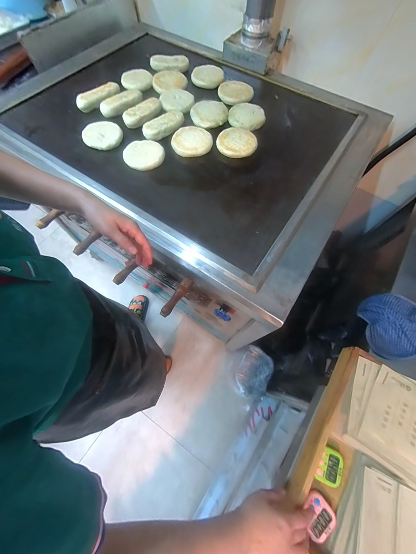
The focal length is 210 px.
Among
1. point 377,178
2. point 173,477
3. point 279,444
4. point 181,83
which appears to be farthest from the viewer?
point 173,477

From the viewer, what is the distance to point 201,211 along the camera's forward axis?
1.876 ft

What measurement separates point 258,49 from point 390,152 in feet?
2.219

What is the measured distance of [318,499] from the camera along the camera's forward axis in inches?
16.79

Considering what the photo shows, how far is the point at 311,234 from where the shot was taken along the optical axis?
21.60 inches

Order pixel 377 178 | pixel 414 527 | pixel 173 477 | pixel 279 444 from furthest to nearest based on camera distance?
pixel 173 477 → pixel 377 178 → pixel 279 444 → pixel 414 527

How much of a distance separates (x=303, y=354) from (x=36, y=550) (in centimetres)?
125.1

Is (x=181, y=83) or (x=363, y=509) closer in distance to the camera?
(x=363, y=509)

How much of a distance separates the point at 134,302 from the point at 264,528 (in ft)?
3.860

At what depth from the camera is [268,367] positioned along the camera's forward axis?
0.968 metres

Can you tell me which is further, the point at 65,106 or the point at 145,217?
the point at 65,106

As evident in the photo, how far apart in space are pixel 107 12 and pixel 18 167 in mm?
1285

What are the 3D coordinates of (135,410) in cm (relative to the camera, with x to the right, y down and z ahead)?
(-25.4, 46.7, 73.8)

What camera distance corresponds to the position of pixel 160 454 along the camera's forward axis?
1.119 m

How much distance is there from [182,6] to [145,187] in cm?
111.8

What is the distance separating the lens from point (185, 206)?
1.887 ft

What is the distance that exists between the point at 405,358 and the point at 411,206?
82.6 centimetres

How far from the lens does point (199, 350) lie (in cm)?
132.0

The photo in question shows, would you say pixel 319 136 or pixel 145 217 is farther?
pixel 319 136

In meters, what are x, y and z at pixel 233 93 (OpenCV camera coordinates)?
(0.092, -0.657, 0.764)

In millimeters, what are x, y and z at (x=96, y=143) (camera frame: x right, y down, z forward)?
(-344, -407, 650)

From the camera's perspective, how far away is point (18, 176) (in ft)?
1.134

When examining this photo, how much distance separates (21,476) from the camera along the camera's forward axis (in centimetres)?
15.1
